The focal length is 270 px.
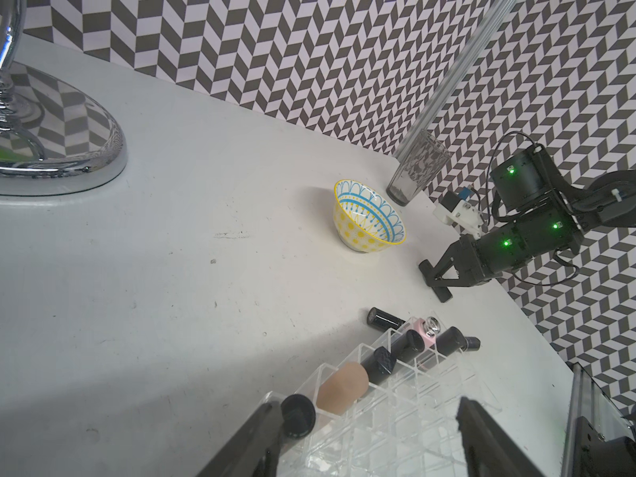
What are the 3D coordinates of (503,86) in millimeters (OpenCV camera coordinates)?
(468, -360, 629)

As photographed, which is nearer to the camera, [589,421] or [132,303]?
[132,303]

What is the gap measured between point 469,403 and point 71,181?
0.31 m

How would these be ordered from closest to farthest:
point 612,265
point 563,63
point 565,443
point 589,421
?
point 565,443
point 589,421
point 612,265
point 563,63

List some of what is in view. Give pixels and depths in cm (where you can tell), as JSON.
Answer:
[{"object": "clear organizer", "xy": [408, 396]}, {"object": "beige lipstick", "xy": [343, 389], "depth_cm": 15.3}]

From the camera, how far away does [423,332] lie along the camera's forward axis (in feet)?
0.74

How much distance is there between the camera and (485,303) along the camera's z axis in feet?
1.60

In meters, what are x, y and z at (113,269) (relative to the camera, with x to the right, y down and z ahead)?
(-0.152, 0.024, 0.229)

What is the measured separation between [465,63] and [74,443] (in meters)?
0.92

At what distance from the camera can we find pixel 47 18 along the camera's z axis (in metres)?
0.38

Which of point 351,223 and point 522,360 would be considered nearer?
point 351,223

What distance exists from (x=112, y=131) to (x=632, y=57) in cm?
85.9

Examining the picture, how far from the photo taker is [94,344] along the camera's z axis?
19.1 centimetres

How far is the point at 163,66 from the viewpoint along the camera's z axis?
0.45 m

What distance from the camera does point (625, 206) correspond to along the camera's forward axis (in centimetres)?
23.8

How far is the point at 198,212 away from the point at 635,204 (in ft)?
1.50

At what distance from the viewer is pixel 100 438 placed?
0.16 meters

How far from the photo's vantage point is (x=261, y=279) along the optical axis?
11.09 inches
